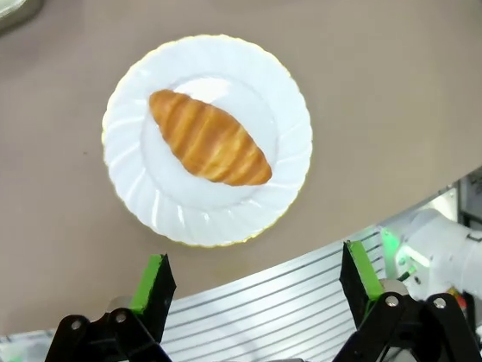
What's the physical length of the croissant at (211, 144) (inches)? Roughly is fine. Answer in a sentence.
In the real world, the longest dimension of the croissant at (211, 144) is about 5 in.

